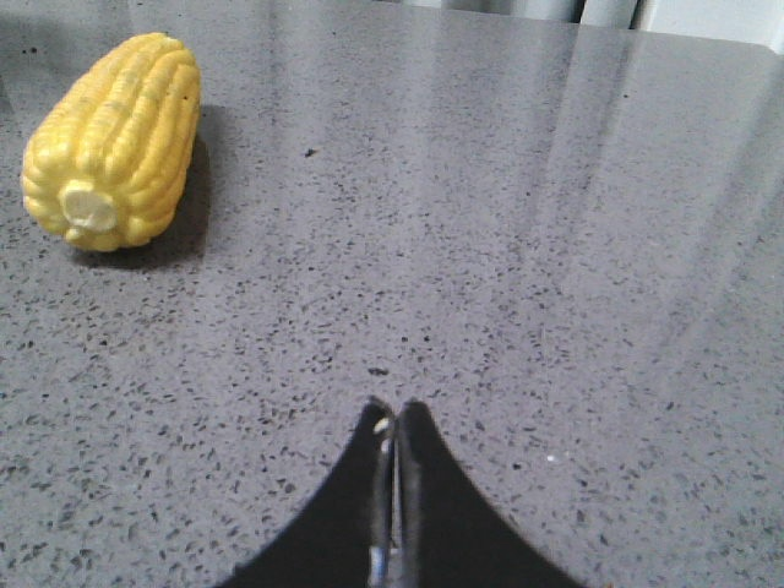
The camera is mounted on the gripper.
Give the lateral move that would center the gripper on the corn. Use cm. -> 9.3 centimeters left
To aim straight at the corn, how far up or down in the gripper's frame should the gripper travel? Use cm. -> 4.4 centimeters up
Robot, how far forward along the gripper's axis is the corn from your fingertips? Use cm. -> 10.9 centimeters
